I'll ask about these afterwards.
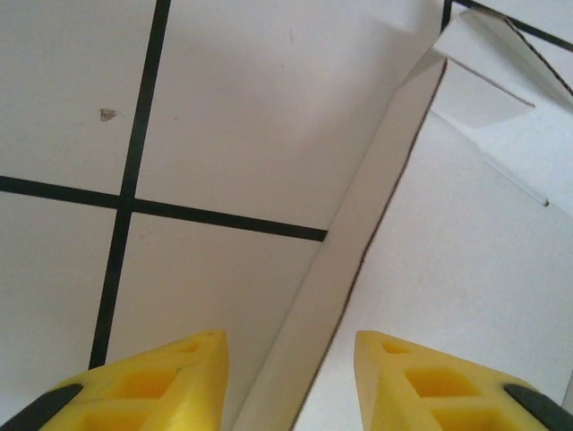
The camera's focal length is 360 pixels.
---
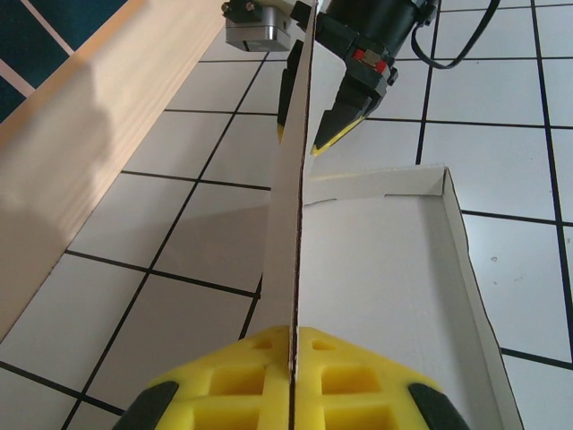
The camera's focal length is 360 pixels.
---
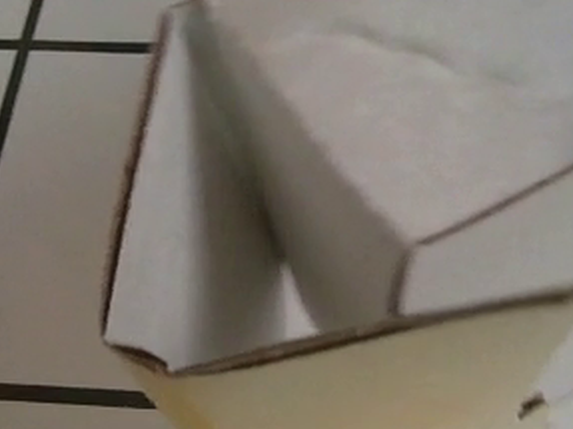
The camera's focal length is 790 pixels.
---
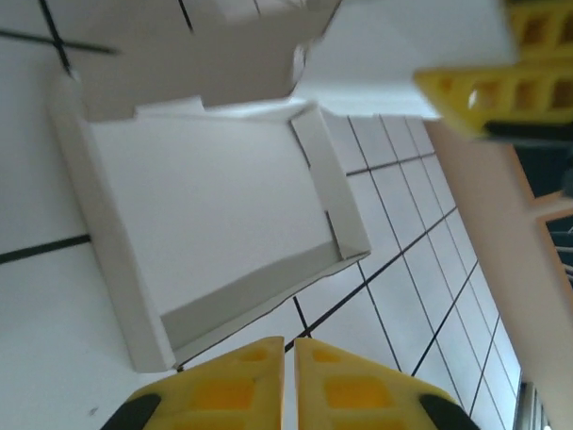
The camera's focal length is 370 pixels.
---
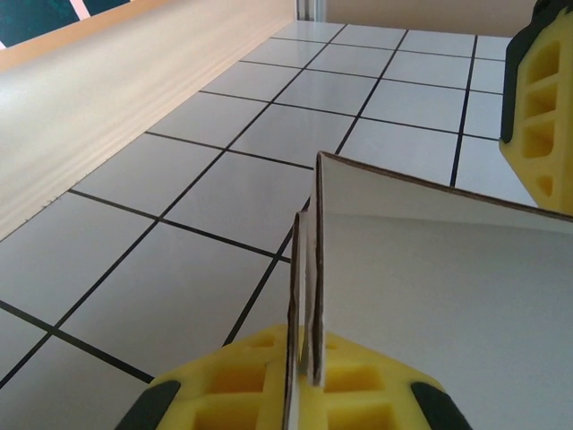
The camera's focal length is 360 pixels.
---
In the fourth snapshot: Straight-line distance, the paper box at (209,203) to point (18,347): 120mm.
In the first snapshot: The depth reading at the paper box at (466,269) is 135mm.
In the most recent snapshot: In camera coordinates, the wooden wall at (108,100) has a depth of 318mm.
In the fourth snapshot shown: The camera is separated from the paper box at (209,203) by 228mm.
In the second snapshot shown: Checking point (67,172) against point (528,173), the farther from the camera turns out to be point (67,172).
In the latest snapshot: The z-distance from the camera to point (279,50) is 514mm.
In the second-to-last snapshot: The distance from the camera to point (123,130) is 198mm.
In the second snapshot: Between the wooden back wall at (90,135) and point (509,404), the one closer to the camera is point (509,404).
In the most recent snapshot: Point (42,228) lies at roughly 270mm from the camera.
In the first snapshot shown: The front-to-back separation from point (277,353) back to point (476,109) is 26mm.
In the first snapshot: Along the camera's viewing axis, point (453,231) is 134mm out.
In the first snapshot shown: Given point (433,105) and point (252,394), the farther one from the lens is point (433,105).
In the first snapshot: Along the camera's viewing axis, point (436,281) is 131mm out.
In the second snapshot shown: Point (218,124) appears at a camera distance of 393mm.
